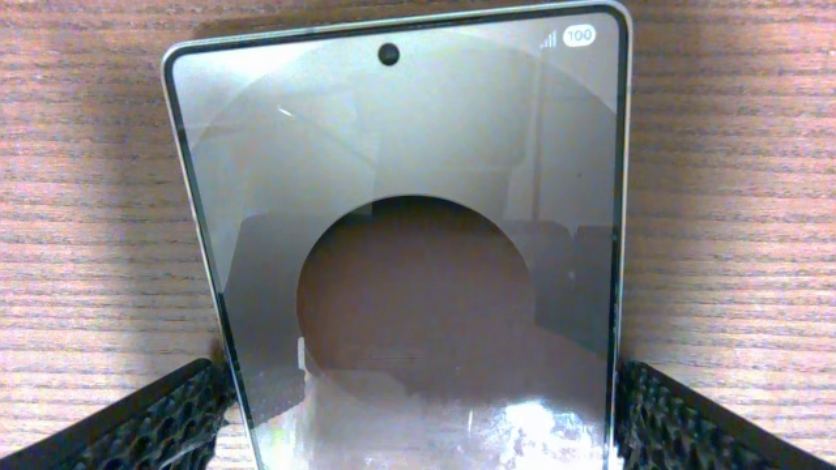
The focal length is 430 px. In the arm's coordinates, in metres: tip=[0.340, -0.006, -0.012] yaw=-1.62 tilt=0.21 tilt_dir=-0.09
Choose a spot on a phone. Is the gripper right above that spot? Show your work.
Phone: at (405, 261)
Where the gripper would land: (416, 385)
Error right in the picture ≈ -0.003 m
Error up in the picture ≈ 0.031 m
Picture right, in the arm's axes = (cos(yaw), sin(yaw)) = (cos(-1.62), sin(-1.62)) = (-0.049, -0.999)
Picture up, in the arm's axes = (-sin(yaw), cos(yaw)) = (0.999, -0.049)
Move = error right × picture right + error up × picture up = -0.003 × (-0.049, -0.999) + 0.031 × (0.999, -0.049) = (0.031, 0.001) m
Target = tip + move = (0.340, -0.006) + (0.031, 0.001) = (0.371, -0.005) m
Length of the move = √(0.031² + 0.001²) = 0.031 m
Lined up (within 0.02 m)? 0.031 ≥ 0.02, so no
